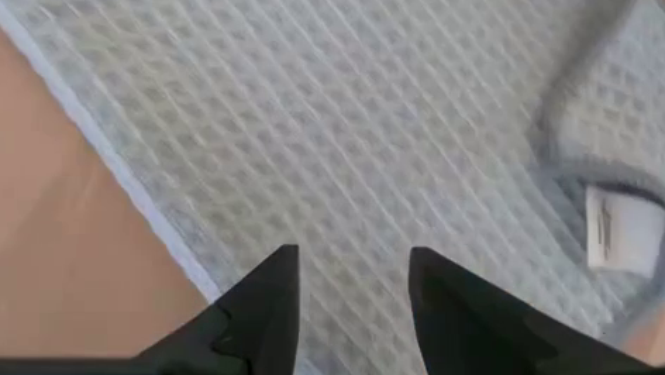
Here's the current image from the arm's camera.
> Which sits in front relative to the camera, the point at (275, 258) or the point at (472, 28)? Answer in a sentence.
Pretty sure it's the point at (275, 258).
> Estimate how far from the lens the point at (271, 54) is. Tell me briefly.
Looks like 5 in.
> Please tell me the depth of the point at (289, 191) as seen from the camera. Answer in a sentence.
The depth is 5 in.
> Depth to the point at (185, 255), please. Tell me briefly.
Somewhere near 5 in.
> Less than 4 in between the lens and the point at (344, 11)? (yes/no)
No.
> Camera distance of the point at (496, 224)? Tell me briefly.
6 in.
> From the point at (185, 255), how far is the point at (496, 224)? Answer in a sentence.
That's roughly 4 in.
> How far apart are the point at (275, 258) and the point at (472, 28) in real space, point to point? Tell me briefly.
Best guess: 4 in.
